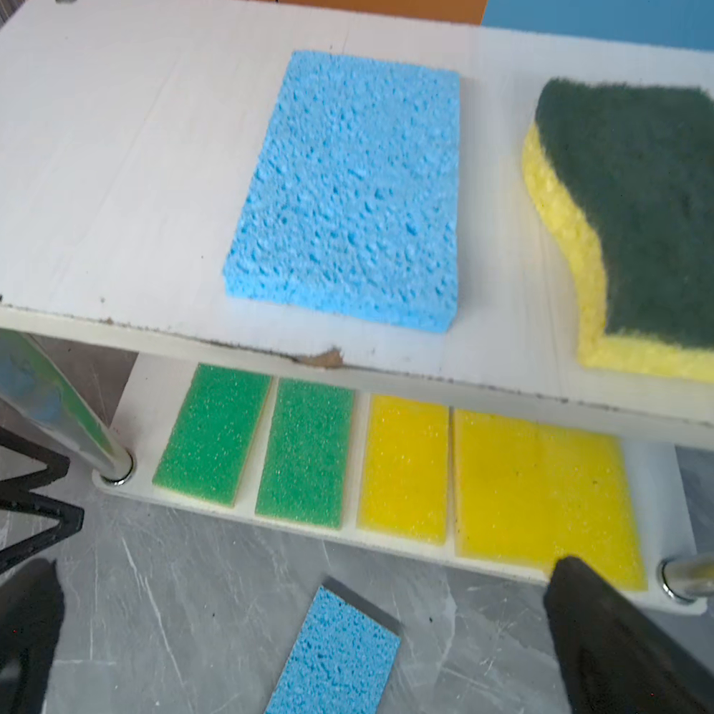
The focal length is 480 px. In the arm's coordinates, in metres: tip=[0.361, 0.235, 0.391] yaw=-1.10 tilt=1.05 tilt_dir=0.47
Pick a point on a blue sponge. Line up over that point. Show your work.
Blue sponge: at (344, 242)
Going straight down, the gripper lands at: (305, 634)
Error right in the picture ≈ 0.012 m
Error up in the picture ≈ 0.096 m
Picture right, in the arm's axes = (cos(yaw), sin(yaw)) = (cos(-1.10), sin(-1.10)) = (0.454, -0.891)
Picture up, in the arm's axes = (-sin(yaw), cos(yaw)) = (0.891, 0.454)
Move = error right · picture right + error up · picture up = 0.012 · (0.454, -0.891) + 0.096 · (0.891, 0.454) = (0.091, 0.033) m
New position = tip + move = (0.361, 0.235) + (0.091, 0.033) = (0.452, 0.268) m
Length of the move = √(0.091² + 0.033²) = 0.097 m
Lined up already (within 0.02 m)? 0.097 ≥ 0.02, so no
